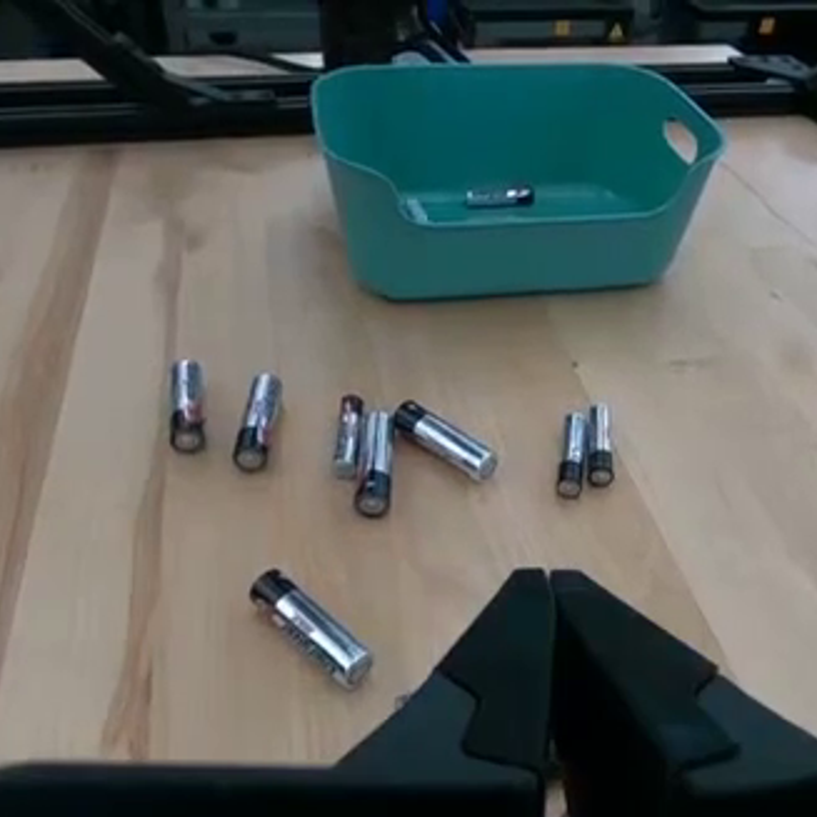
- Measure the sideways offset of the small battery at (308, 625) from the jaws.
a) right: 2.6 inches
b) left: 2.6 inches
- b
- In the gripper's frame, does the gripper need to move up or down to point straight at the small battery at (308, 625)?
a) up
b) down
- b
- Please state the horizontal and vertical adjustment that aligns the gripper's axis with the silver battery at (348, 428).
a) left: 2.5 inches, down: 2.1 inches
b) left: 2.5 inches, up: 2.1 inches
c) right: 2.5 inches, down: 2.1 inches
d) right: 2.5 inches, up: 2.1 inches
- a
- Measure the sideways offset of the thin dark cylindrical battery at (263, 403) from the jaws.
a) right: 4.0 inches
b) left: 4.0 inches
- b
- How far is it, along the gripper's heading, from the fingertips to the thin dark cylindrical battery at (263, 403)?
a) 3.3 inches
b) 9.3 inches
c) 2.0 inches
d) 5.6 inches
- b
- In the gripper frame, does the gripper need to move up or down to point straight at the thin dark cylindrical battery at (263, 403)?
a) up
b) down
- b
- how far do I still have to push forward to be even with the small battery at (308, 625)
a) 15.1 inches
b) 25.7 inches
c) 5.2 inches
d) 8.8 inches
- c
